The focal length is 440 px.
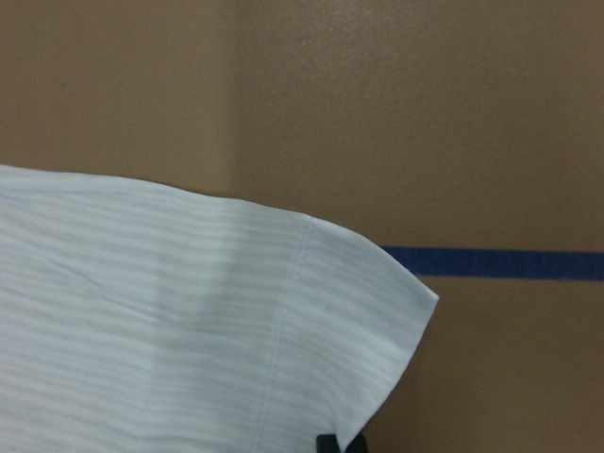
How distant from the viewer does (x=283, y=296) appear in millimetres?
154

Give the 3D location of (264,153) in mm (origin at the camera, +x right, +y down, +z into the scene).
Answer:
(-14, -26, 157)

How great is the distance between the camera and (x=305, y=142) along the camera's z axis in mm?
156

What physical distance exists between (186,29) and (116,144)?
4.9 centimetres

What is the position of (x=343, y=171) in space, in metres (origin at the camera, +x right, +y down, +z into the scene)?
(0.014, -0.019, 0.155)

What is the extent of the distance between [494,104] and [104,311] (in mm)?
158

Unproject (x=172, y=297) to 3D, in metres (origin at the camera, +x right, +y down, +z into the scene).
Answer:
(-0.047, 0.026, 0.158)

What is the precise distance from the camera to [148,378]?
0.158m

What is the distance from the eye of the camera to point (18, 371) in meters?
0.161

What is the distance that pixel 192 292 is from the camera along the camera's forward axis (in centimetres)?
15.7

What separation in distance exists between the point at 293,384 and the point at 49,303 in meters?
0.094

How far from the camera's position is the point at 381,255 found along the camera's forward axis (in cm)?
15.1

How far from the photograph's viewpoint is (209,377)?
0.510 ft

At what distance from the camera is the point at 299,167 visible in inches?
6.15

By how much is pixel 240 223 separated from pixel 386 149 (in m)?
0.058

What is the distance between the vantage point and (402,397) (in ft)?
0.504

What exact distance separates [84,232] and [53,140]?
0.037m

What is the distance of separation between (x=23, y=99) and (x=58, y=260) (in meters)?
0.062
